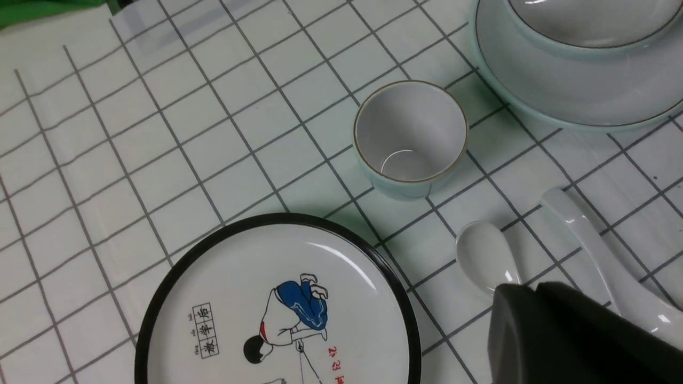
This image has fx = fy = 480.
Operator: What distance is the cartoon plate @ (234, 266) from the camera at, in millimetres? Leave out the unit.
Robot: 355
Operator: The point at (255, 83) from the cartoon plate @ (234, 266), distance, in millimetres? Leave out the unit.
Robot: 162
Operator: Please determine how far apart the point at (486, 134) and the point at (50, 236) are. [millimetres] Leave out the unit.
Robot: 356
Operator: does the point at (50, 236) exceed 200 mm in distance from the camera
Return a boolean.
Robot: true
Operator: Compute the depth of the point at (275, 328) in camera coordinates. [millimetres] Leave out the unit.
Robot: 341
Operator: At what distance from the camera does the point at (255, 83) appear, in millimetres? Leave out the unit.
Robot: 417
